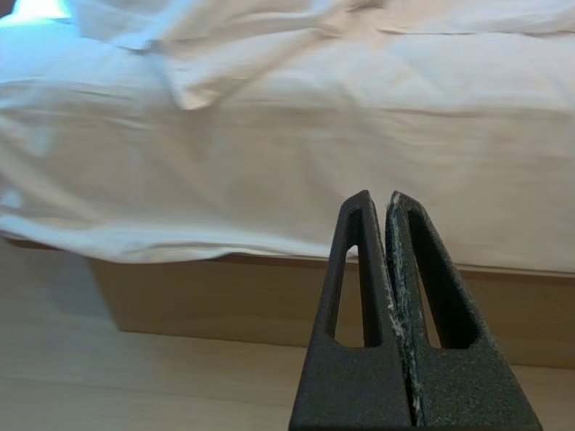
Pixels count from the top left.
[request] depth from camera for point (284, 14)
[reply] 62.1 centimeters
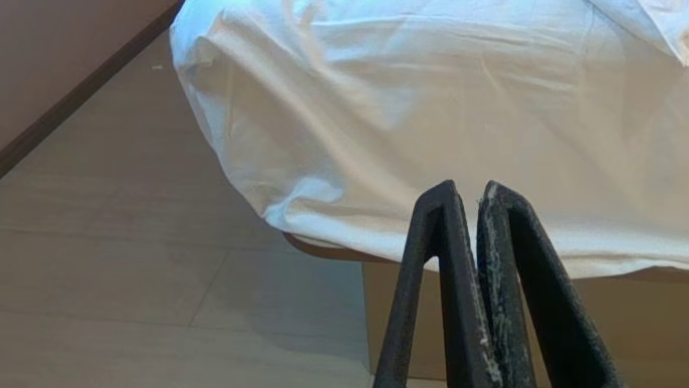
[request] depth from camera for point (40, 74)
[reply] 159.7 centimeters
